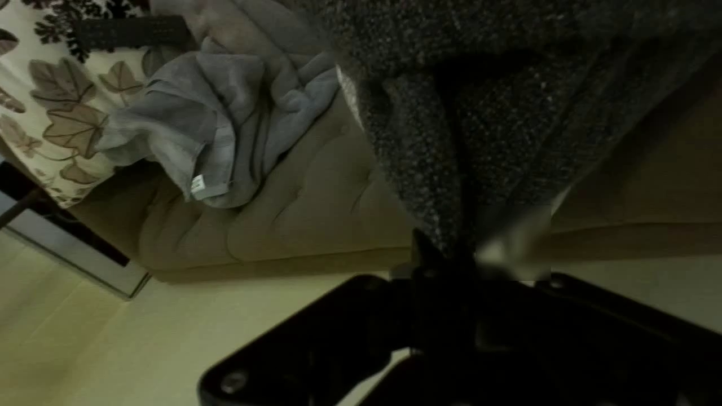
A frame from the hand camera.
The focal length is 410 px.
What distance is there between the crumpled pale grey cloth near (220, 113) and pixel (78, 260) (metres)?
0.720 m.
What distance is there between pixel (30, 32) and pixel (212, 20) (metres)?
0.279 m.
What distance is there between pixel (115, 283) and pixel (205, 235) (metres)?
0.539 m.
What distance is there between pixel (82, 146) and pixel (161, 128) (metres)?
0.179 m.
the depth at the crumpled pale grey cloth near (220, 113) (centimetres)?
70.6 cm.
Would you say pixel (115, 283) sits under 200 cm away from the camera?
Yes.
